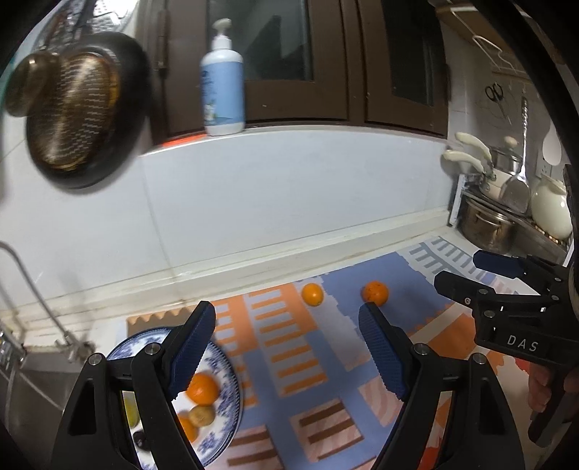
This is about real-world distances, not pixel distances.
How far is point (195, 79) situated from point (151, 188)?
18.9 centimetres

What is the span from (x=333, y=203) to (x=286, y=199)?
0.09 m

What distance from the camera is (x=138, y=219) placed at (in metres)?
0.27

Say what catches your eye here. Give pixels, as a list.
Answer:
- round black hanging pan (83, 119)

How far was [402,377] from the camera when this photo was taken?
6.1 centimetres

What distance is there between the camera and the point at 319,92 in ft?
1.11

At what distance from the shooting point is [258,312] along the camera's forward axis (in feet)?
1.07

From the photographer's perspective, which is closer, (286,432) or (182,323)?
(286,432)

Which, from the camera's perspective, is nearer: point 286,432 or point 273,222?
point 286,432

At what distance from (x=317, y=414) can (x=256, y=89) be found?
469 mm

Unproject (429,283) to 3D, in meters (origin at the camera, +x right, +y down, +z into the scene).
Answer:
(0.268, 0.072, 0.353)

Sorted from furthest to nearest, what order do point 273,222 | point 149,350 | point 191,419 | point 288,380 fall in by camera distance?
point 273,222, point 288,380, point 191,419, point 149,350

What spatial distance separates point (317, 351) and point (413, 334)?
145 mm

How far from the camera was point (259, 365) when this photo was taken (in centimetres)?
25.0

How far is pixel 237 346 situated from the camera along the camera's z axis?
0.902 ft

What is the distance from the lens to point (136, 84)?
6.54 inches

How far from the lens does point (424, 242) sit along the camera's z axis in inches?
18.42

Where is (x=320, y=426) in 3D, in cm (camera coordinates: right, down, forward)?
(3.6, 19.1, 17.6)
